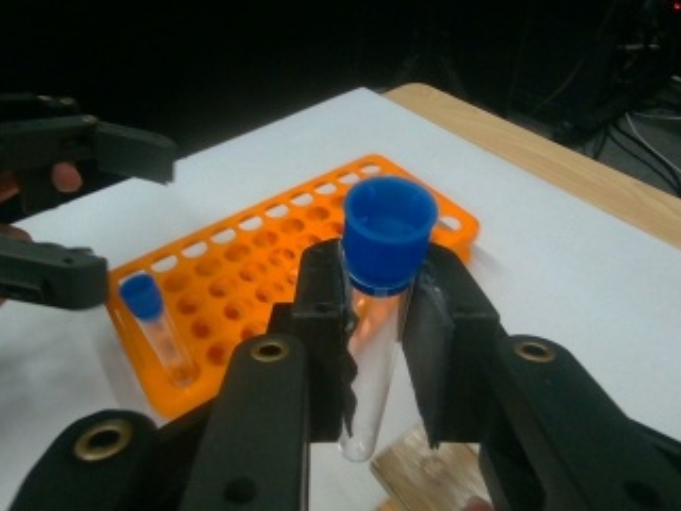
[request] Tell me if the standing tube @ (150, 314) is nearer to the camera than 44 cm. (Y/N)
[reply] Y
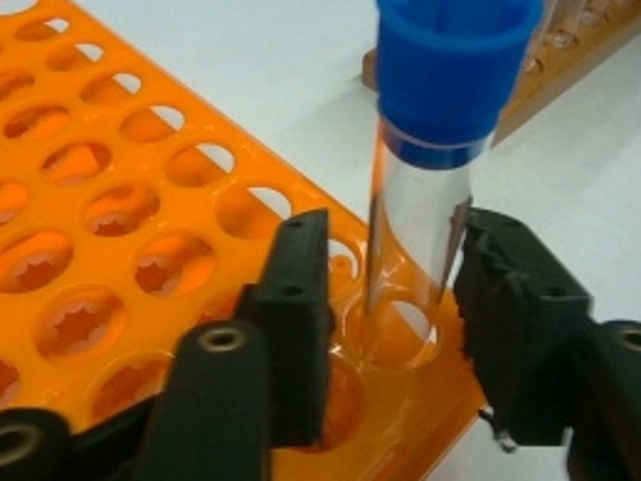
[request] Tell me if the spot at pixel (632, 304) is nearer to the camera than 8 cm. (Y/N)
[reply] N
